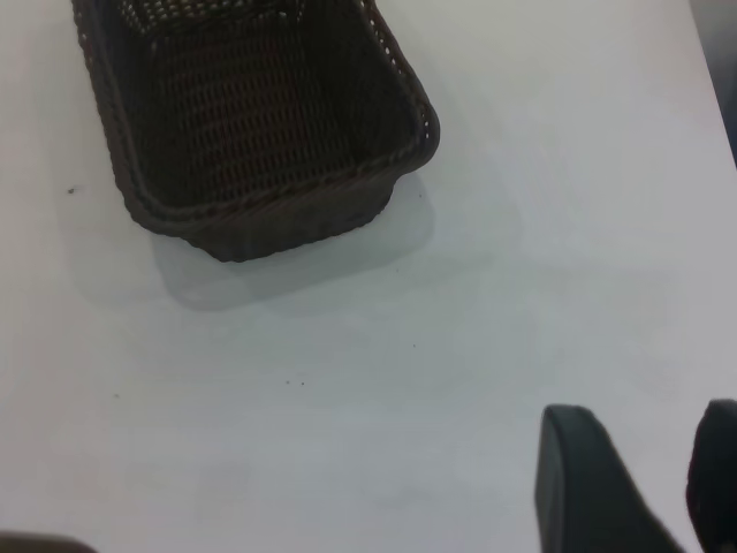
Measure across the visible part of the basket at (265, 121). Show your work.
Physical size ~ 20.3 cm
Edge pixels: (105, 130), (439, 130)
Size in pixels = 439 - 105 = 334 px
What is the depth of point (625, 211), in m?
0.54
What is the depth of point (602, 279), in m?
0.51
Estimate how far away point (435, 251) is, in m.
0.52
